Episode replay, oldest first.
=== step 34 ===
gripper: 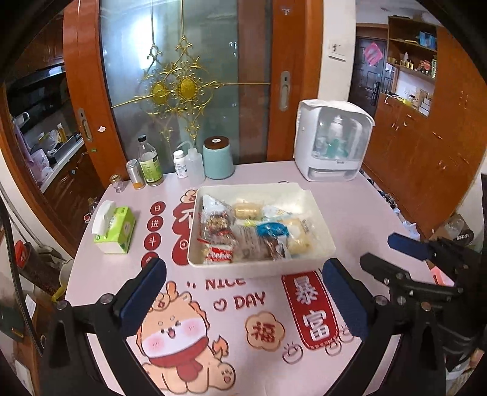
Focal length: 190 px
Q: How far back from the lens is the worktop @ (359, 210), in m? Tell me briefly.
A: The worktop @ (359, 210) sits about 0.564 m away.
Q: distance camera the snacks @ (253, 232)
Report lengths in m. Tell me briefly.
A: 0.444 m or so.
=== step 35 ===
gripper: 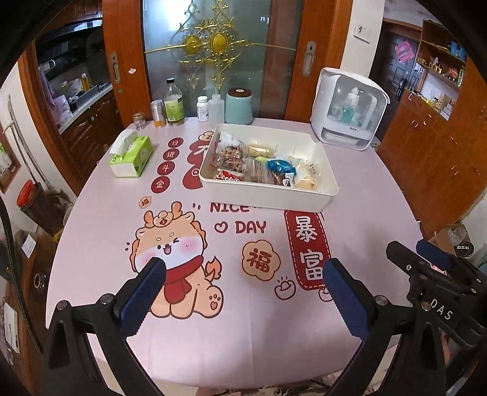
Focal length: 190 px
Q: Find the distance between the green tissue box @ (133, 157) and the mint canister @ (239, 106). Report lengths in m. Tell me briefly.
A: Somewhere around 0.405 m.
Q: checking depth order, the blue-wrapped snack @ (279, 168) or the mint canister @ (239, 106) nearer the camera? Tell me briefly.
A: The blue-wrapped snack is nearer.
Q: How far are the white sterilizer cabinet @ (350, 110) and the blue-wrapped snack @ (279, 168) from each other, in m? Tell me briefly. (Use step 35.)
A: Roughly 0.415 m.
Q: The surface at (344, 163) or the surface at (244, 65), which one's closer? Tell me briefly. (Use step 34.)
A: Going with the surface at (244, 65).
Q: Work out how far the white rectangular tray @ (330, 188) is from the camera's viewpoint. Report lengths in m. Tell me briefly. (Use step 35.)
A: That's 0.420 m.
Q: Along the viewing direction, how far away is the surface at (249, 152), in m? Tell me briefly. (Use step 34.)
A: Close to 0.781 m.
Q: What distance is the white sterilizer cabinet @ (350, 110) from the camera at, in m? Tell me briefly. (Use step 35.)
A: The depth is 0.545 m.
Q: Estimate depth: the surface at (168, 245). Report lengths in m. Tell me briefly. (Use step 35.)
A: About 0.377 m.
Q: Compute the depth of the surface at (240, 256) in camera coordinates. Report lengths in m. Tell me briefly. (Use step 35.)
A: About 0.375 m from the camera.
